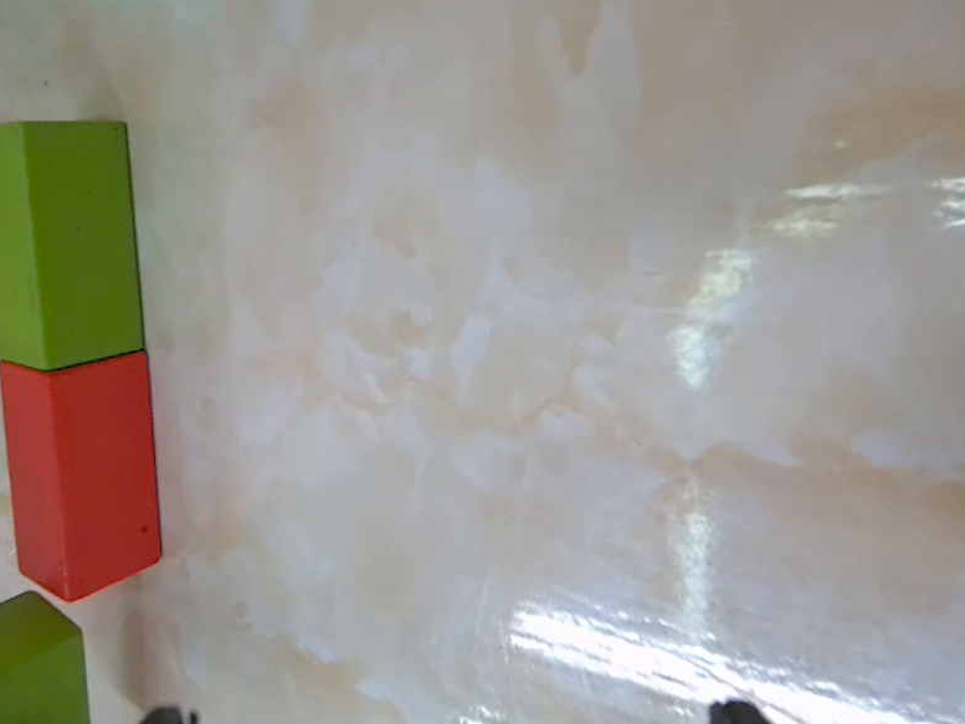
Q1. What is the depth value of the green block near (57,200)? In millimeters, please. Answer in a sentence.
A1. In this image, the depth of the green block near (57,200) is roughly 218 mm.

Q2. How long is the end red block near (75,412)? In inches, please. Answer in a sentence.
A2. The object referred to as the end red block near (75,412) is roughly 2.3 in long.

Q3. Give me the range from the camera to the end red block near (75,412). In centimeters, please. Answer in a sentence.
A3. Relative to the camera, the end red block near (75,412) sits at a depth of 22.3 cm.

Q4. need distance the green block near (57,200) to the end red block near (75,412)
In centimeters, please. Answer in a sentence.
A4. The segment joining the green block near (57,200) and the end red block near (75,412) has a length of 5.3 cm.

